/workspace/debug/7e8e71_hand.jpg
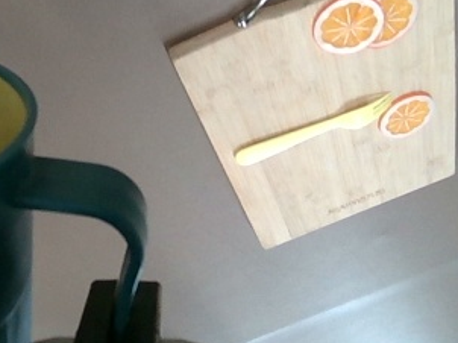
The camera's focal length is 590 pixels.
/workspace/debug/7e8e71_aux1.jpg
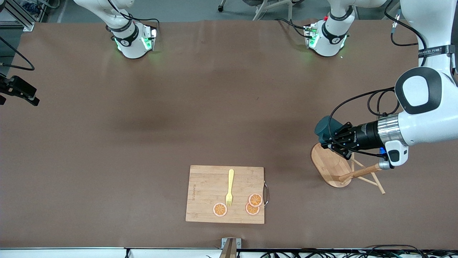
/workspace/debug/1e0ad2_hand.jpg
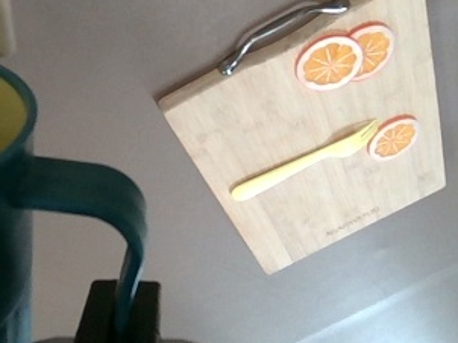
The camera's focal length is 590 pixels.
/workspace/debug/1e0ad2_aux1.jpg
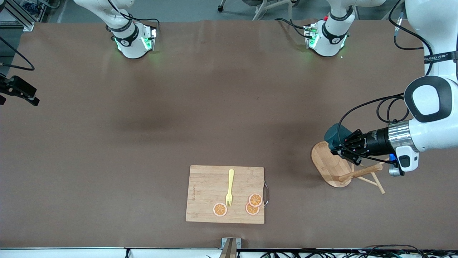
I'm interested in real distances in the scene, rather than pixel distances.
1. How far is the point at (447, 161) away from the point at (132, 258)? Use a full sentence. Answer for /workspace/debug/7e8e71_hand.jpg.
The vector from the point at (447, 161) to the point at (132, 258) has a length of 628 millimeters.
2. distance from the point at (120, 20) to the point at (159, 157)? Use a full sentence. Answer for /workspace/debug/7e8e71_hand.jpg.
The distance of the point at (120, 20) from the point at (159, 157) is about 167 millimeters.
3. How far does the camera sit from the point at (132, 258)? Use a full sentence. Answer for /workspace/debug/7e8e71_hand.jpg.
The camera is separated from the point at (132, 258) by 124 millimeters.
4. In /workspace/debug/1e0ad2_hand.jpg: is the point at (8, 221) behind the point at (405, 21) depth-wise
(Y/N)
N.
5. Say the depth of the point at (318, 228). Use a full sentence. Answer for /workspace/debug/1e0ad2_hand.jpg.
Looking through the camera, the point at (318, 228) is about 704 millimeters away.
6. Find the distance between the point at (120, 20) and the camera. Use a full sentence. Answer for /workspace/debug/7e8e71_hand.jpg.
In camera coordinates, the point at (120, 20) has a depth of 442 millimeters.
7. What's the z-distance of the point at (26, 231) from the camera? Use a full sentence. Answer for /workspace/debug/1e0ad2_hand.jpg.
Looking through the camera, the point at (26, 231) is about 122 millimeters away.
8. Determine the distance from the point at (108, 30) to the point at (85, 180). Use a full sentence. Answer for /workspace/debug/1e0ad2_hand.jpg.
A straight line from the point at (108, 30) to the point at (85, 180) would be 332 millimeters long.
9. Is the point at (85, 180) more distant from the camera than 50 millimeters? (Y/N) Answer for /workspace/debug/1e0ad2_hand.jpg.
Y.
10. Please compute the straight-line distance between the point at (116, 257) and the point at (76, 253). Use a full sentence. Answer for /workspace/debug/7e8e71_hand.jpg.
The 3D distance between the point at (116, 257) and the point at (76, 253) comes to 47 millimeters.
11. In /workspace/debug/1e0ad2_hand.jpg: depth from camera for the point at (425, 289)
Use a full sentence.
The z-distance from the camera to the point at (425, 289) is 974 millimeters.
